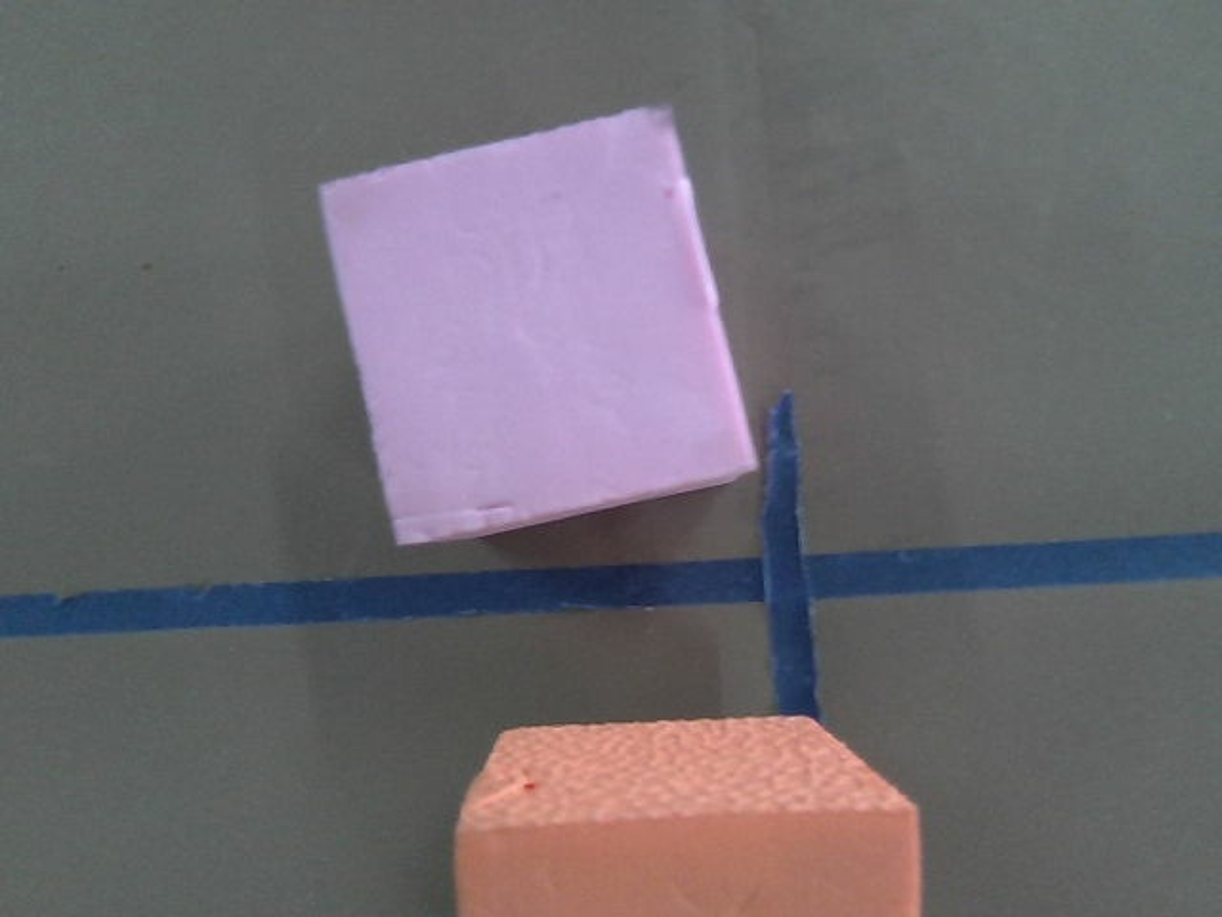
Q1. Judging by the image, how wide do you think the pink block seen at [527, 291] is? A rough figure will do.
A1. approximately 6 cm

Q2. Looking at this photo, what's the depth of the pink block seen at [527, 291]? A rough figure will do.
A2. approximately 15 cm

